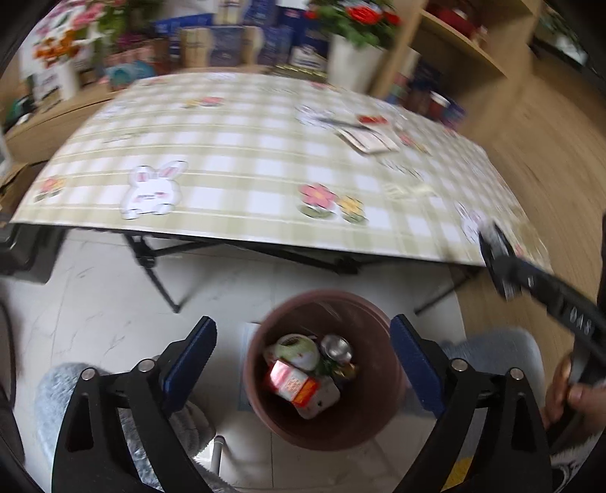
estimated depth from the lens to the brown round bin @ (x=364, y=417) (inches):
12.4
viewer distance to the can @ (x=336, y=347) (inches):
17.3
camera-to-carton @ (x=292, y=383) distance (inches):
14.1
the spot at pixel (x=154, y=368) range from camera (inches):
2.5
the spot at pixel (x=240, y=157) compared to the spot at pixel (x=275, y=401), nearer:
spot at pixel (x=240, y=157)
